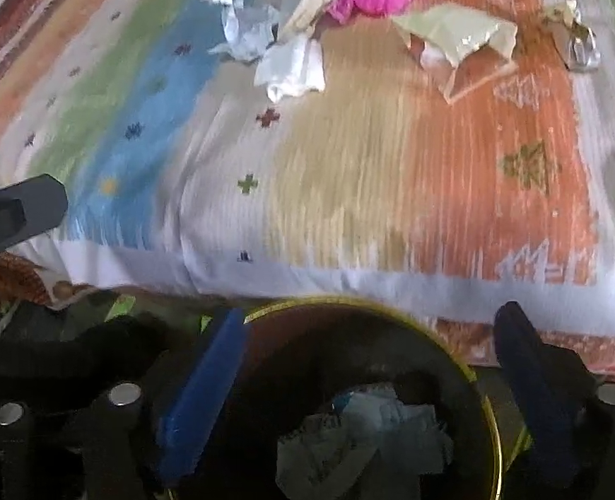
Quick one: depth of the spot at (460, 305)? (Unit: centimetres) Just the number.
27.7
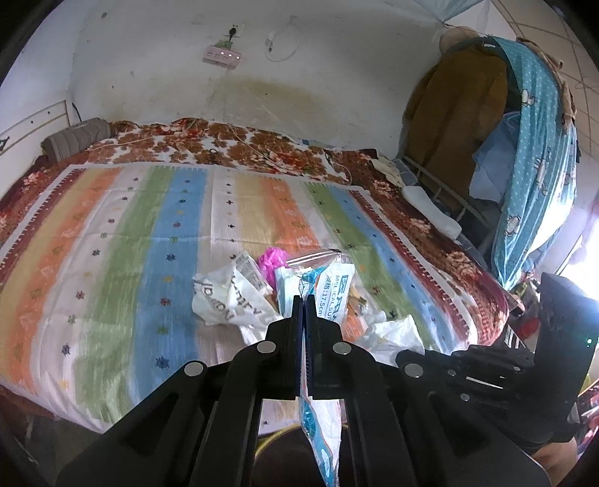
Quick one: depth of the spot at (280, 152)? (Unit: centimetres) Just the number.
106.3
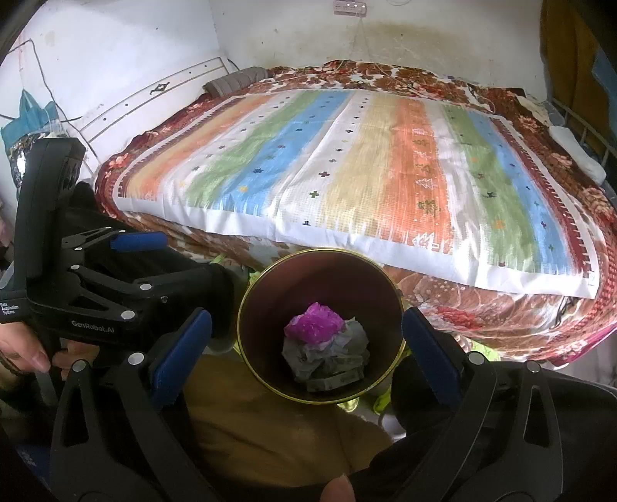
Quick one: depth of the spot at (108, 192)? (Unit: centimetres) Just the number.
63.1
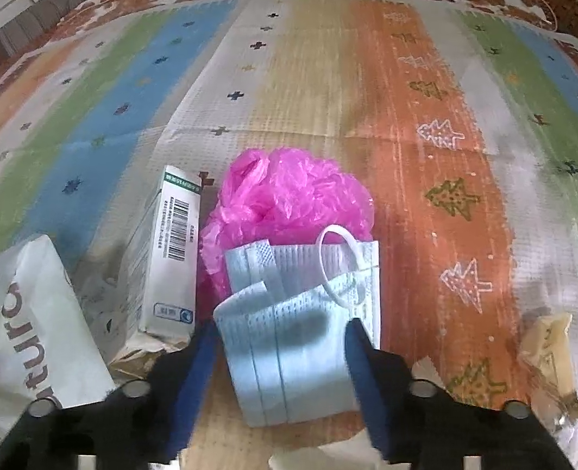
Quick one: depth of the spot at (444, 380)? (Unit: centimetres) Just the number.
15.8
